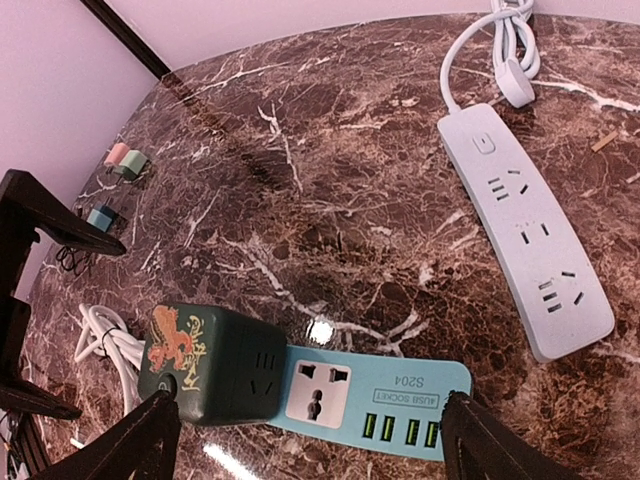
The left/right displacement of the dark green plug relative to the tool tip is 1.6 inches left.
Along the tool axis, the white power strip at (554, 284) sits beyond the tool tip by 2.2 inches.
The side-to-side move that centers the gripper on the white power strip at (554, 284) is 4.7 inches right.
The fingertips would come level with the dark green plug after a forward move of 1.6 inches.
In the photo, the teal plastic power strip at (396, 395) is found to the right of the gripper.
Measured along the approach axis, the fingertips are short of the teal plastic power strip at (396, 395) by 1.7 inches.
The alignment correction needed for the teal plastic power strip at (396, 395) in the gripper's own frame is 1.6 inches right and 1.8 inches down.
